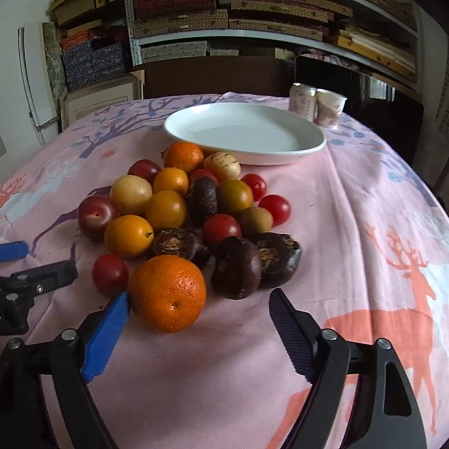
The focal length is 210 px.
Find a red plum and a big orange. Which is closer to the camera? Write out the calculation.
Red plum: pixel (95, 217), depth ≈ 17.0 cm
Big orange: pixel (169, 293), depth ≈ 11.0 cm
Compare the depths: 11.0 < 17.0
Closer: big orange
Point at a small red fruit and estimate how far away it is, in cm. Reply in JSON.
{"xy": [110, 274], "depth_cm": 13.8}
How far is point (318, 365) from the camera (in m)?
0.058
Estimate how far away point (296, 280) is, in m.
0.147
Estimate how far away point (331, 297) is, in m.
0.133
